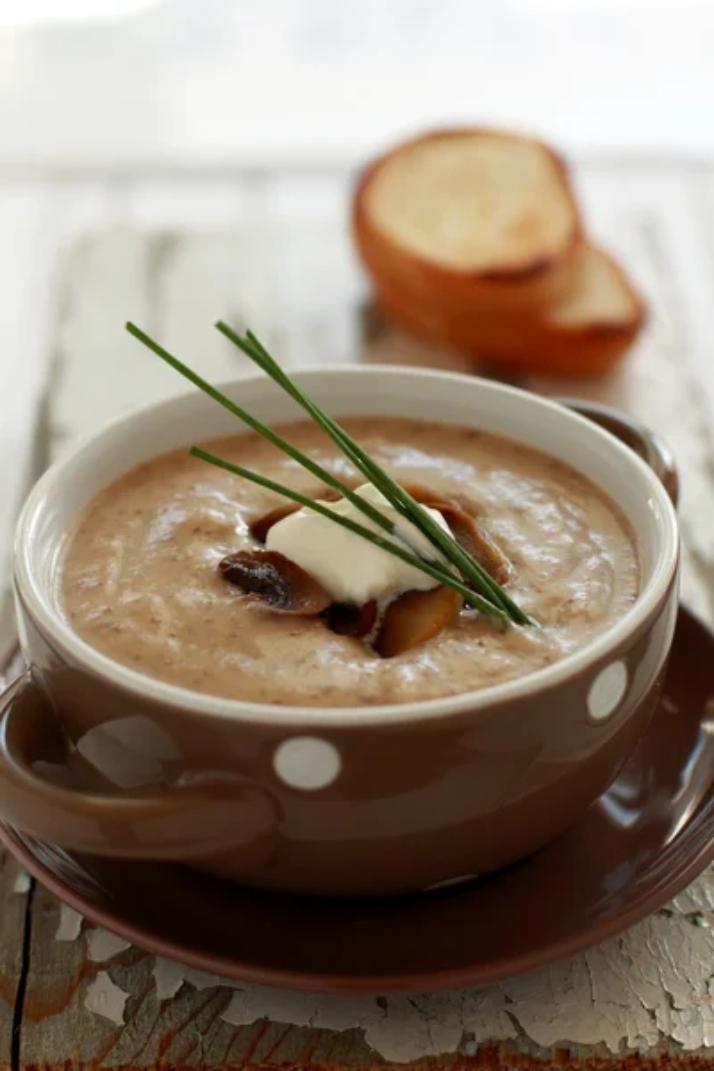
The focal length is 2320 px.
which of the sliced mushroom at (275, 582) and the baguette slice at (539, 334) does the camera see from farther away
the baguette slice

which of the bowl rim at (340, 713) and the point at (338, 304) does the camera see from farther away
the point at (338, 304)

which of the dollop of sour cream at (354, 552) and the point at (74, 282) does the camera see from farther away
the point at (74, 282)

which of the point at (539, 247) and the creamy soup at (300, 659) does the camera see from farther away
the point at (539, 247)

